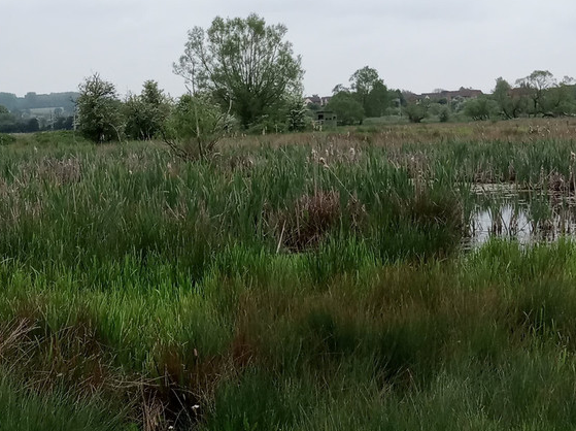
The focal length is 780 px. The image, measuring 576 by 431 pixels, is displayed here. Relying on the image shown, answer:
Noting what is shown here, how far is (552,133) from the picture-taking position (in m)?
22.8

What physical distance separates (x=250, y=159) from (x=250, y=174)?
387cm

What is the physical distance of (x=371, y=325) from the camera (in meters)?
4.39

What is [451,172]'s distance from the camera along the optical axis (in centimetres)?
1056

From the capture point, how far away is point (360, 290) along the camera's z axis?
5.14 metres

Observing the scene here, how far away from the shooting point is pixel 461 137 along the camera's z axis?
24.0 meters

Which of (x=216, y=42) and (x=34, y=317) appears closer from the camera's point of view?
(x=34, y=317)

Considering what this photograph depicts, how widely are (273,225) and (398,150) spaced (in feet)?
27.6

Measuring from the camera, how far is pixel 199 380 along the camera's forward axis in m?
4.02

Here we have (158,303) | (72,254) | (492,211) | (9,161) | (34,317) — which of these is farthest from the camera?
(9,161)

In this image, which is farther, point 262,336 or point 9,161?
point 9,161

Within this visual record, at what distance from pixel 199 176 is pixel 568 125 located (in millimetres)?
25593

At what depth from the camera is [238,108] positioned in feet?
186

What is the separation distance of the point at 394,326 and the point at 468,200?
4866 mm

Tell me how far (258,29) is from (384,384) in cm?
5791

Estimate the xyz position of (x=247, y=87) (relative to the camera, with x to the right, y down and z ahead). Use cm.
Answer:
(-300, -946, 5858)

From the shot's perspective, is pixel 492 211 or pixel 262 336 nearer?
pixel 262 336

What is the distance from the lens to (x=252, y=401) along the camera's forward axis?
11.9ft

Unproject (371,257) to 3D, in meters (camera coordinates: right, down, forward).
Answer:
(0.70, 0.35, 6.58)

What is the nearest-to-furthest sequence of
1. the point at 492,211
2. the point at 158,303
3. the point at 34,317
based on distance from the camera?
the point at 34,317, the point at 158,303, the point at 492,211

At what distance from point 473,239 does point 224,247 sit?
10.5 feet

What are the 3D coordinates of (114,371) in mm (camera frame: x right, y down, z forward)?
(-914, 824, 4062)

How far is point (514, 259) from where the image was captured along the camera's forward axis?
250 inches
